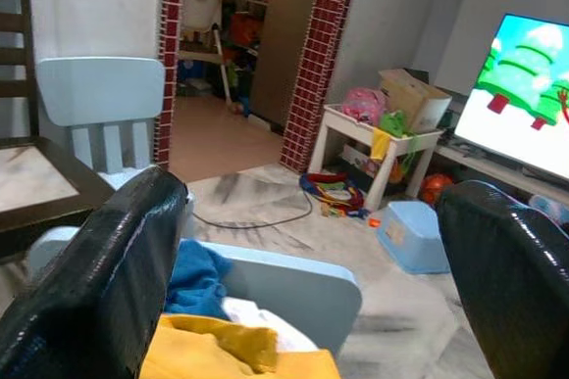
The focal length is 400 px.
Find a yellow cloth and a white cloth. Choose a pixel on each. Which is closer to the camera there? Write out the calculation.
Yellow cloth: at (381, 143), depth ~ 180.8 cm
White cloth: at (243, 312), depth ~ 38.2 cm
Depths: 38.2 < 180.8
Closer to the camera: white cloth
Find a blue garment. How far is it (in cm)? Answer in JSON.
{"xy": [197, 291], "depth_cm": 38.6}
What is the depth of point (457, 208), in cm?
9.1
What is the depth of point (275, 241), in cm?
155.4
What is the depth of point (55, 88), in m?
1.060
